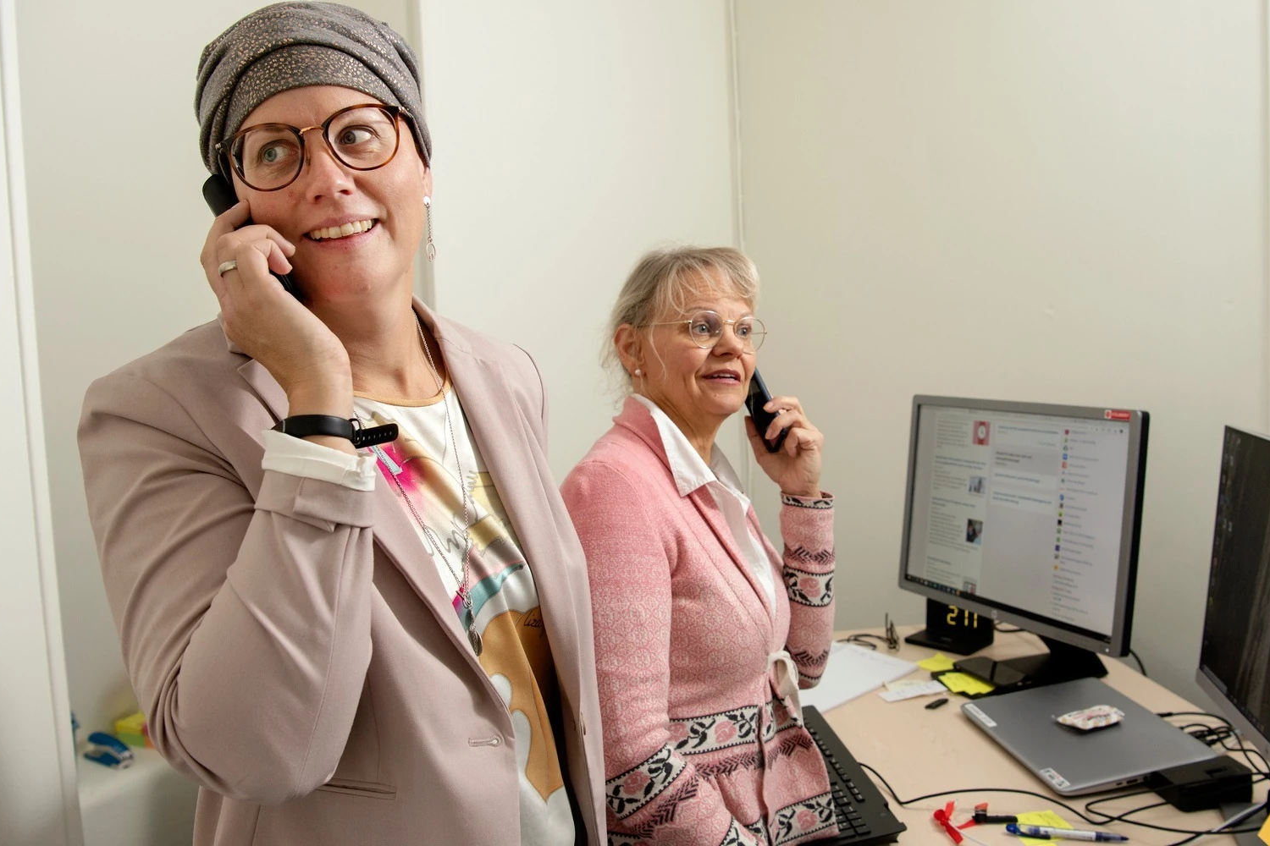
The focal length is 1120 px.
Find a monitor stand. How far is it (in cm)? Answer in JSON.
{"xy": [1035, 667], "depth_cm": 177.8}
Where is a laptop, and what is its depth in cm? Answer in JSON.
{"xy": [1079, 748], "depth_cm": 151.2}
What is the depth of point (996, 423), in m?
1.797
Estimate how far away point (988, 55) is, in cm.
210.4
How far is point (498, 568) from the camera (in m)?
1.099
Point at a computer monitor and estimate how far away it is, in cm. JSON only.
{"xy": [1028, 524], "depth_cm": 173.9}
